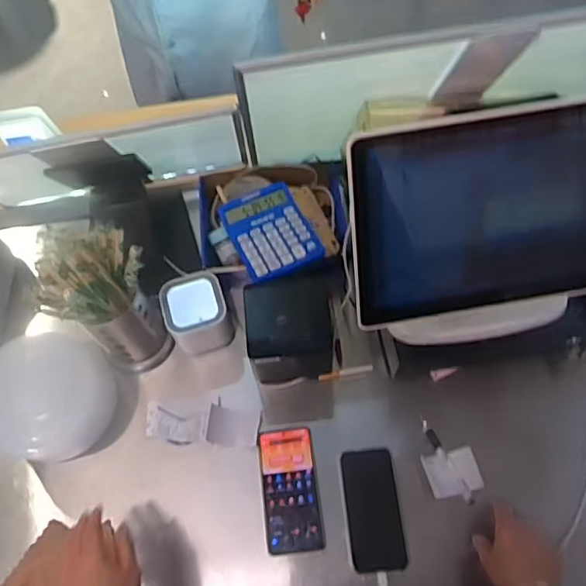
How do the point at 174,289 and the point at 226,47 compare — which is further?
the point at 226,47

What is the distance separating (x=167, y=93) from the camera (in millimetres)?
1362

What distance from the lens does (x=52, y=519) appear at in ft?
2.504

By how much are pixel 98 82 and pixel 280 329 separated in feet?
5.553

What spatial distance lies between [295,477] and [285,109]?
1.631ft

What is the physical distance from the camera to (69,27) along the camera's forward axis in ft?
7.027

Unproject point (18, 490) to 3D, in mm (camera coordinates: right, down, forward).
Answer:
(-383, 275, 764)

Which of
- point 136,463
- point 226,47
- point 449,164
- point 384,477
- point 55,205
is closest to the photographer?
point 449,164

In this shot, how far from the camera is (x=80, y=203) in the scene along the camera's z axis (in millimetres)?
996

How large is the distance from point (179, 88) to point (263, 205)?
0.647 m

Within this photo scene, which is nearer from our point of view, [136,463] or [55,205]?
[136,463]

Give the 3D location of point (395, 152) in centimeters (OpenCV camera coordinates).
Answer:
(10.0, -13.7, 53.5)

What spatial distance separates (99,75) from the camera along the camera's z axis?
2052 millimetres

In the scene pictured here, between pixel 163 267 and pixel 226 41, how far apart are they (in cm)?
68.1

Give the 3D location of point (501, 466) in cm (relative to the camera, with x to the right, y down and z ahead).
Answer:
(36.1, 30.1, 95.1)

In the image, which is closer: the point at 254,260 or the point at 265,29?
the point at 254,260

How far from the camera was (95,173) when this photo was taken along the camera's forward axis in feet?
2.720

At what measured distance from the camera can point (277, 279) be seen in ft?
2.607

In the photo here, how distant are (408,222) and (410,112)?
0.800 ft

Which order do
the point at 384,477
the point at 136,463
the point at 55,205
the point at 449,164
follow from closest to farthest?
the point at 449,164 → the point at 384,477 → the point at 136,463 → the point at 55,205

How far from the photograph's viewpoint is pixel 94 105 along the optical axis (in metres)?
2.048

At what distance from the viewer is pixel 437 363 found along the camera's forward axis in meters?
1.005

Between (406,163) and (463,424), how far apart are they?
0.613 meters
